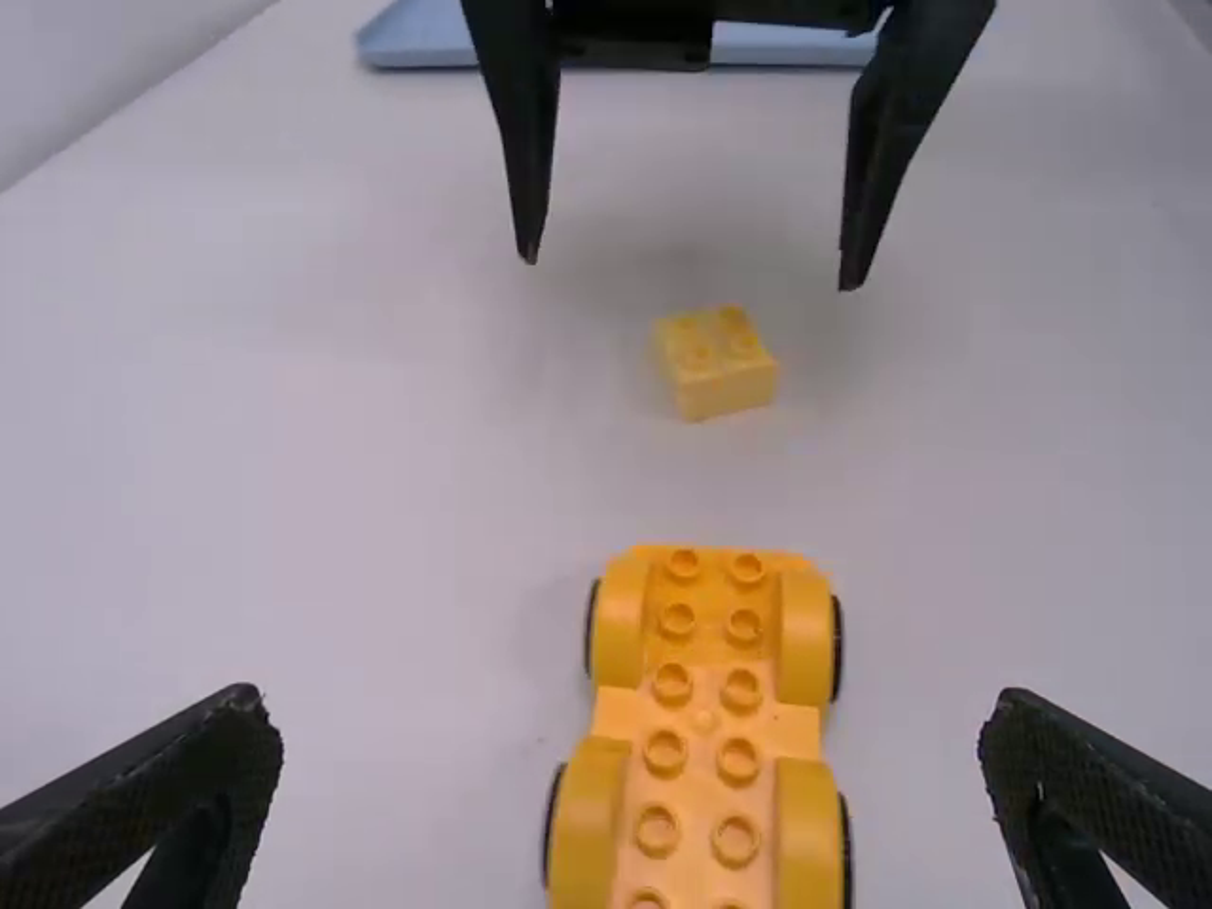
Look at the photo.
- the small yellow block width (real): 35mm
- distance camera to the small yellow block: 251mm
